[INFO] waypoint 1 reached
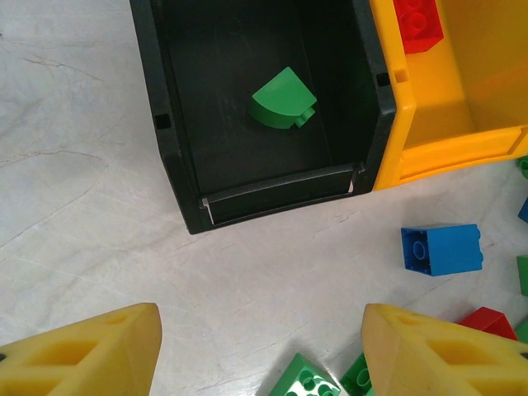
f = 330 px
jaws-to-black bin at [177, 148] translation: 0.038 m to the left, then 0.028 m up, then 0.076 m forward
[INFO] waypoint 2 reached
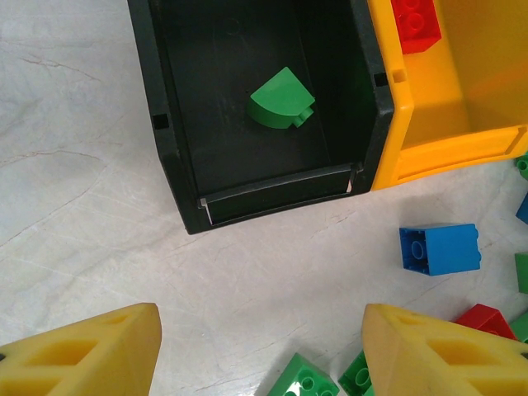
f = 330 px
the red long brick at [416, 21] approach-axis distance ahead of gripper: 0.198 m
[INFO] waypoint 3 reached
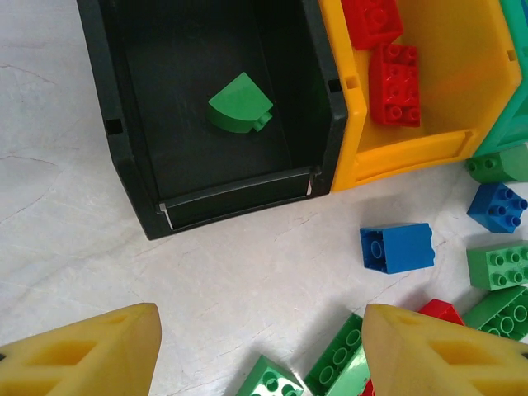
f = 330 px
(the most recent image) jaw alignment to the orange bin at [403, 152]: 0.097 m to the right, then 0.006 m up
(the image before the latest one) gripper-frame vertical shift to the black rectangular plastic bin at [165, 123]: 0.038 m up
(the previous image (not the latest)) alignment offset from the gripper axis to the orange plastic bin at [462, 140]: 0.130 m to the right, then 0.016 m up
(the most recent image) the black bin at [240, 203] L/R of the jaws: left
